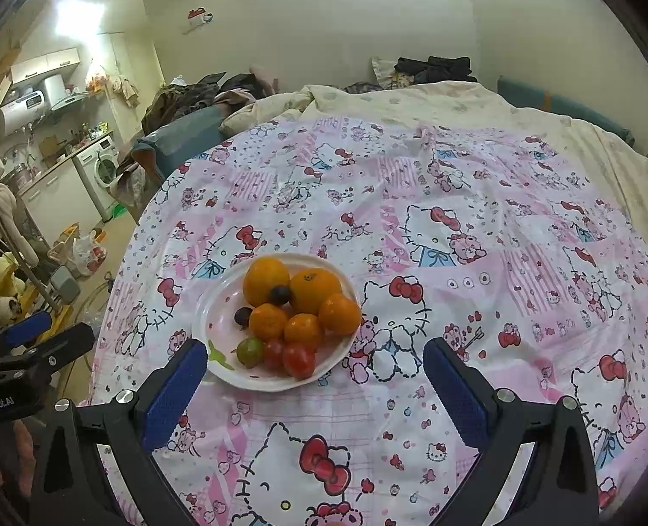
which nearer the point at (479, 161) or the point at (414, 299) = point at (414, 299)
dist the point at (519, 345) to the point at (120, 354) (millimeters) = 487
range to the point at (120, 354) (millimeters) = 260
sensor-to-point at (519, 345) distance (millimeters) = 217
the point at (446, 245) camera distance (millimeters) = 342
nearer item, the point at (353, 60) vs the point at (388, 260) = point at (388, 260)
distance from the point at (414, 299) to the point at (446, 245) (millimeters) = 110
